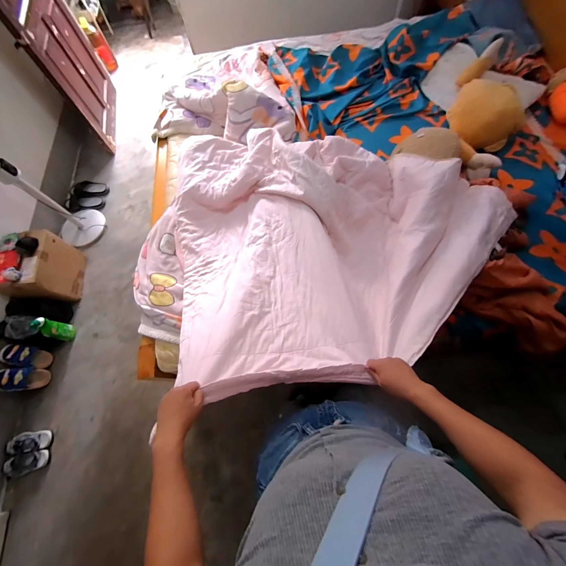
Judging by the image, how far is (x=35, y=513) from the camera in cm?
124.0

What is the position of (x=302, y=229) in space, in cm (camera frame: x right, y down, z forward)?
(6.4, -17.5, 86.6)

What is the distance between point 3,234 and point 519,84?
2.719m

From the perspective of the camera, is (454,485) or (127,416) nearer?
(454,485)

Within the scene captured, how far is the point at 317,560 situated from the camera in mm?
210

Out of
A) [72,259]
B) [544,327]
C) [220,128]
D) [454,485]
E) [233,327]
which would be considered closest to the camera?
[454,485]

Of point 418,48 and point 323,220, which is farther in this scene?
point 418,48

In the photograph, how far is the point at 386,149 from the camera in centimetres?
123.2

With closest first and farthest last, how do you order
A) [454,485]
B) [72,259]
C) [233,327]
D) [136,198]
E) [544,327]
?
[454,485] < [233,327] < [544,327] < [72,259] < [136,198]

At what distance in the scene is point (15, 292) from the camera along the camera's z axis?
1.361 m

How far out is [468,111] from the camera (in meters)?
1.195

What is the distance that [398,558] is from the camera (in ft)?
0.653

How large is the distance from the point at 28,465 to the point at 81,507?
0.322 metres

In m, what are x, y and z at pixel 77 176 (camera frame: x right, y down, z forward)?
(-1.608, -0.832, 2.084)

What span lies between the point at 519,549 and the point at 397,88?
1.708m

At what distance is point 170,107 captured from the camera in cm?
140.7

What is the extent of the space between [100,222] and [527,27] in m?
2.724

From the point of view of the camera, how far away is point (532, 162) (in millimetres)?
1186

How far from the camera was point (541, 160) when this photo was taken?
1.167 meters

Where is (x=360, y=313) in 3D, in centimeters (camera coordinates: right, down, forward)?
(22.1, 8.8, 76.1)

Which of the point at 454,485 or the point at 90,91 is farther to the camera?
the point at 90,91

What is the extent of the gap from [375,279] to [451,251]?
240 mm

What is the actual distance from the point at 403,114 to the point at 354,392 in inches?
53.13
